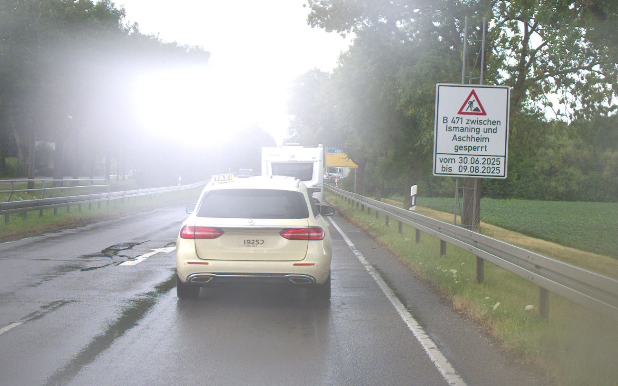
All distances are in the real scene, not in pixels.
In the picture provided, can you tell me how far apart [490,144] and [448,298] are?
16.7 metres

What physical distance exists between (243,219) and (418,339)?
2.76 meters

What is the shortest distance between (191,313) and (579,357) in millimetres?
4732

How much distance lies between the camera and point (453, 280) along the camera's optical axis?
14840 millimetres

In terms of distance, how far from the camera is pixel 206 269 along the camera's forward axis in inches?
475

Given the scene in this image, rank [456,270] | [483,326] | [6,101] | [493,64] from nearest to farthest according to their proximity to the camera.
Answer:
1. [483,326]
2. [456,270]
3. [493,64]
4. [6,101]

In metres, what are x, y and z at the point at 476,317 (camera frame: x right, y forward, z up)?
(1.79, 11.61, -1.34)

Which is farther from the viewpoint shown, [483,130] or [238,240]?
[483,130]

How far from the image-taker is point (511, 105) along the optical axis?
29775 mm

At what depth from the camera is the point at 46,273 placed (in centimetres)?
1676

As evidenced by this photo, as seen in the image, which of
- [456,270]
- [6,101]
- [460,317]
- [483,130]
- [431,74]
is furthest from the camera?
[6,101]

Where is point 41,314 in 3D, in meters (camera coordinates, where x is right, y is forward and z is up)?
(-2.90, 12.04, -1.36)

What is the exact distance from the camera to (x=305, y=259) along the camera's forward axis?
12195 millimetres

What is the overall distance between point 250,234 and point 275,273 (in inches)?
19.7

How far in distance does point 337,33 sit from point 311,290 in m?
23.4

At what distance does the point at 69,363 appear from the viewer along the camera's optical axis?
8.79 meters

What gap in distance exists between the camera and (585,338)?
9587mm

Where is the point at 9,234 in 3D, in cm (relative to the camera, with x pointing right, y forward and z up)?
(-683, 2530, -104)

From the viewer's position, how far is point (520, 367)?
8.69m

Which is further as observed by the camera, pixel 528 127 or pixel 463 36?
pixel 463 36

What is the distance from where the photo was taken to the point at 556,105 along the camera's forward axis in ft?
109

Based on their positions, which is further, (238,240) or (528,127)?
(528,127)

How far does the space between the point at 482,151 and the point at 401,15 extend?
22.1 ft
